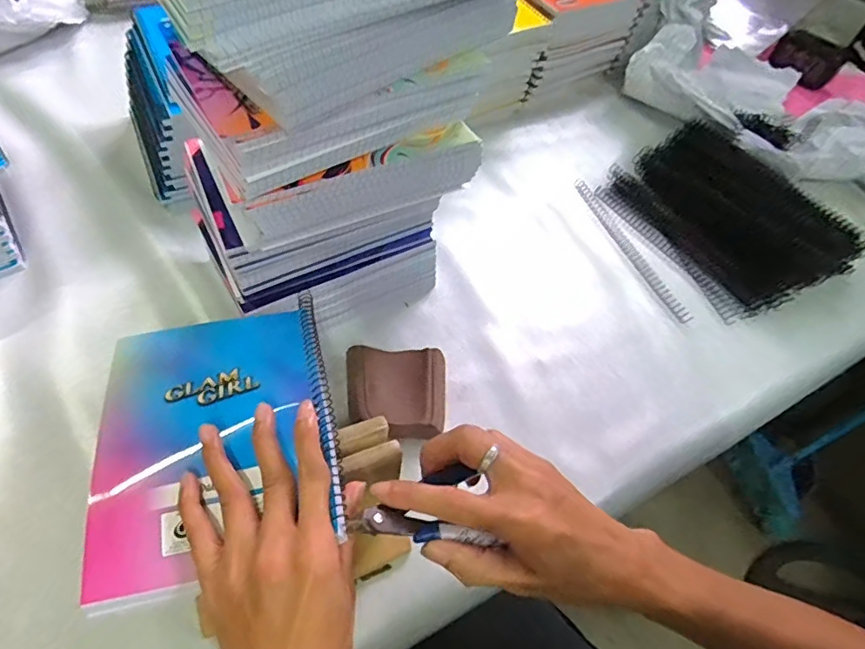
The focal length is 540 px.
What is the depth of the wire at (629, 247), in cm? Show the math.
Endpoints: (575, 183), (687, 323)
Physical size ~ 19.9 cm
Size in pixels = sqrt((687 - 575)**2 + (323 - 183)**2) = 179 px
Distance = focal length * physical size / size in pixels = 540 * 19.9 / 179 = 60.0 cm
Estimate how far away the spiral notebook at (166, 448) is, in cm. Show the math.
Endpoints: (308, 296), (83, 606)
Physical size ~ 25.1 cm
Size in pixels = sqrt((308 - 83)**2 + (606 - 296)**2) = 383 px
Distance = focal length * physical size / size in pixels = 540 * 25.1 / 383 = 35.4 cm
